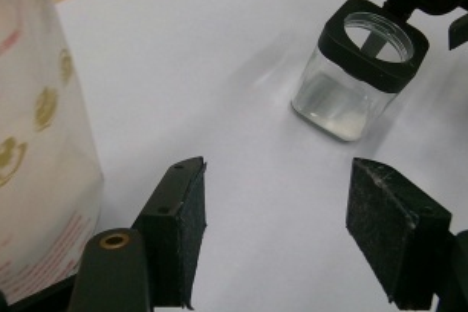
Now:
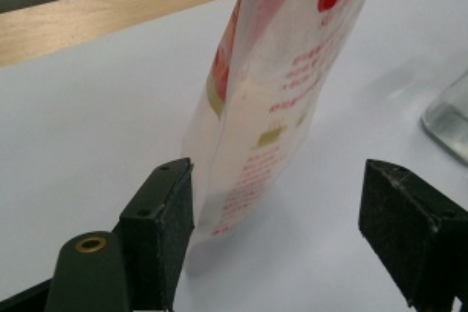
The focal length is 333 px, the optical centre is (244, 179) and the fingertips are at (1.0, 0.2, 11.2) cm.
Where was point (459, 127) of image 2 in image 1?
[335, 102]
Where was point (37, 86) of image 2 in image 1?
out of view
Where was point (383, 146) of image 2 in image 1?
[251, 139]
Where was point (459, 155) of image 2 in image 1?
[333, 133]
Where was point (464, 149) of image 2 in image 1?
[336, 126]
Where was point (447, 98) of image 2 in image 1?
[306, 78]
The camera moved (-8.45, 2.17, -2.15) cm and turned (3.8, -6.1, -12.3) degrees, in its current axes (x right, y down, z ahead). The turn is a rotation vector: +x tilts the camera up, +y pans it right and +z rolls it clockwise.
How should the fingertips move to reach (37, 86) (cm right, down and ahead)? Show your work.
Same point in image 1: out of view, so can't triangulate
Depth: about 23.7 cm
Right of the camera: about -14.9 cm
Down from the camera: about -6.7 cm
From the fingertips = (right, down, depth) - fingertips = (-14.9, -6.7, 23.7) - (1.0, 0.2, 11.2) = (-15.9, -6.9, 12.5) cm
Would the fingertips close on that exact spot? no
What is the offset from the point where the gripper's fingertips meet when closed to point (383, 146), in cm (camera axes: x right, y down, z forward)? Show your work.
Same point in image 1: (251, 139)
Lens distortion: small
With the camera's turn undone = (251, 139) rotated by (-3.8, 6.1, 12.3) degrees = (292, 167)
Parallax in x = 292 - 383 = -91 px
Pixels from centre = 292 - 244 = 48 px
Depth = (focal length * move right - pixels from centre * move ahead) / parallax = (333 * (-8.45) - 48 * (-2.15)) / (-91) = (-2813.85 - (-103.2)) / (-91) = -2710.65 / (-91) = 29.8 cm
Right of the camera = (x - centre x) * depth / focal length = (383 - 244) * 29.8 / 333 = 12.4 cm
Down from the camera = (y - centre y) * depth / focal length = (146 - 179) * 29.8 / 333 = -3.0 cm
From the fingertips = (right, down, depth) - fingertips = (12.4, -3.0, 29.8) - (1.0, 0.2, 11.2) = (11.4, -3.2, 18.6) cm
Would the fingertips close on that exact spot? no
